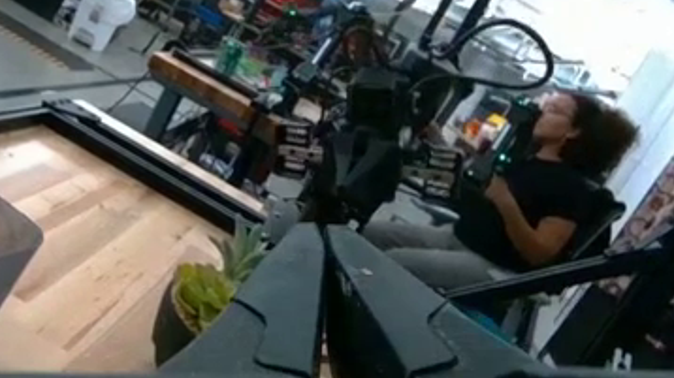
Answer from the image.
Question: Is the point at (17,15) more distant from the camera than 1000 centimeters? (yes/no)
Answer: no

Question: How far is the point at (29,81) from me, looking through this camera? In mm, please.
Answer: roughly 3615 millimeters

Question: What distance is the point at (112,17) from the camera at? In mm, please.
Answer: roughly 4788 millimeters

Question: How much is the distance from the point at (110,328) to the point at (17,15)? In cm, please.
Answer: roughly 519.8 centimeters

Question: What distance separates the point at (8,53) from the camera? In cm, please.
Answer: roughly 387.5 centimeters

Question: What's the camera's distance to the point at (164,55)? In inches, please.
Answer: roughly 69.7 inches

